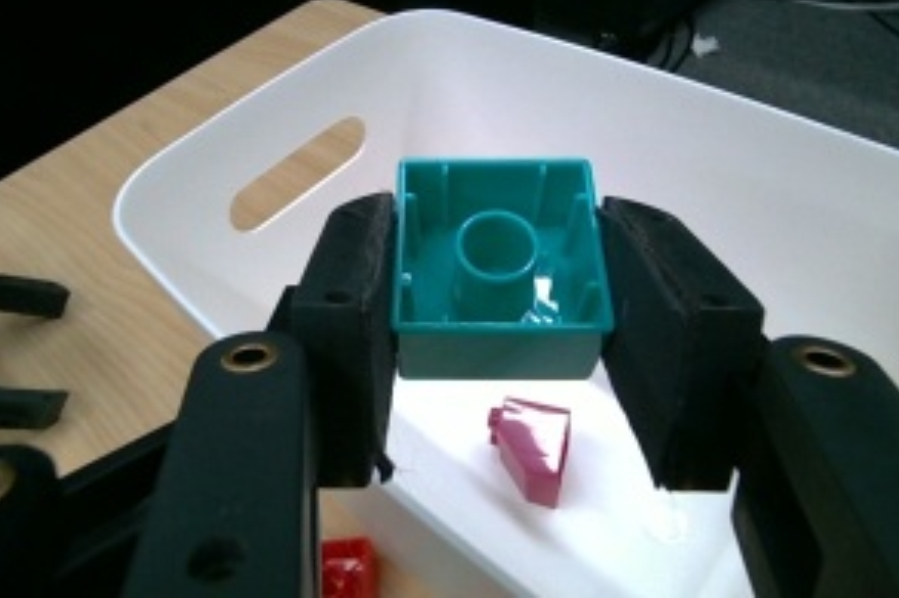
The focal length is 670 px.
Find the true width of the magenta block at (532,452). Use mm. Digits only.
31
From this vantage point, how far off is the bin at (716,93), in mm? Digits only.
245
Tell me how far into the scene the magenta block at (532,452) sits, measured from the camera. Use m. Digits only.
0.276
